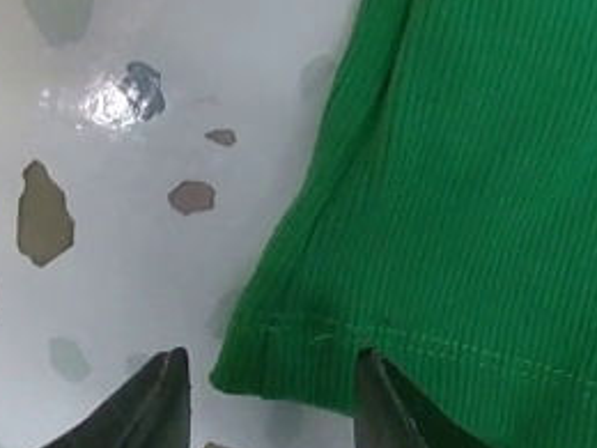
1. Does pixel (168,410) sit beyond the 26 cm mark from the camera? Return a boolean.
false
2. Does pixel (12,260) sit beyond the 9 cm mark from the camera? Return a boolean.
true
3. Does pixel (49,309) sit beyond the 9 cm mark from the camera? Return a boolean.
true
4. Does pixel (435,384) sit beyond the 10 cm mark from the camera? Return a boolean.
true
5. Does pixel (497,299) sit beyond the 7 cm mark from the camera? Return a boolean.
true
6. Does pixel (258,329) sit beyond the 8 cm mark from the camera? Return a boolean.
true
